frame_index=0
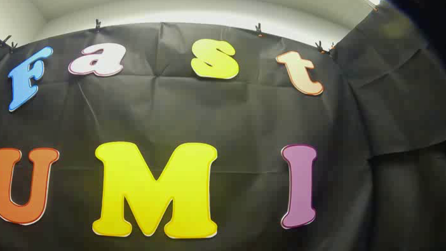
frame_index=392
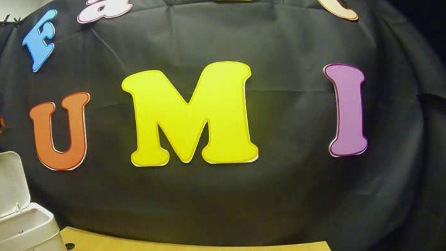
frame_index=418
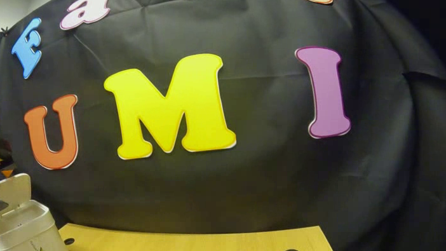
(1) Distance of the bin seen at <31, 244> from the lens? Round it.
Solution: 0.24 meters
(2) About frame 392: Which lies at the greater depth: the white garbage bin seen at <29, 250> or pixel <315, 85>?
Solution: pixel <315, 85>
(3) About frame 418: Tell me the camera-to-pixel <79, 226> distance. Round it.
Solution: 0.64 meters
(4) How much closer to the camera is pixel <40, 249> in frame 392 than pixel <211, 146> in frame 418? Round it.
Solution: 0.34 meters
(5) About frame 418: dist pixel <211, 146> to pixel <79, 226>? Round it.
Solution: 0.75 meters
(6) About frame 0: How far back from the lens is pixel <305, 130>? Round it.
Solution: 0.74 meters
